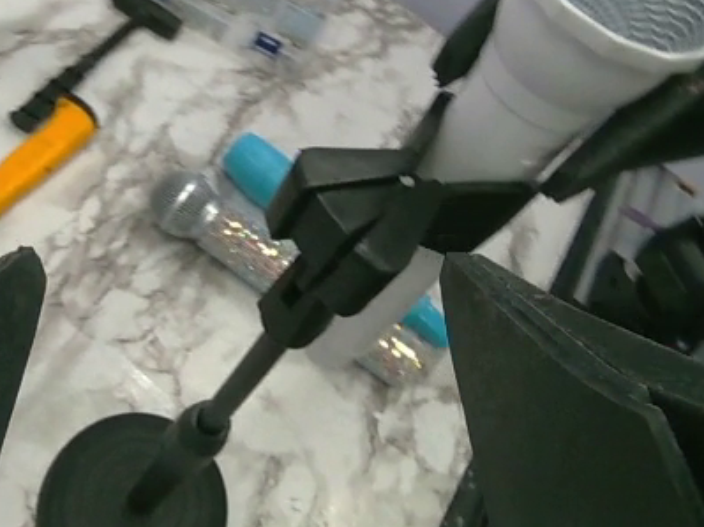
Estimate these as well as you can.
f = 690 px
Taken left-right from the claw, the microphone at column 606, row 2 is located 7.7 cm right.
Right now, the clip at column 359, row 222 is 3.6 cm from the gripper tips.
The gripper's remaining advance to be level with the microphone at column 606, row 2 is 4.2 cm.
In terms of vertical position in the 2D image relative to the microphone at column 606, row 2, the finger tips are further down.
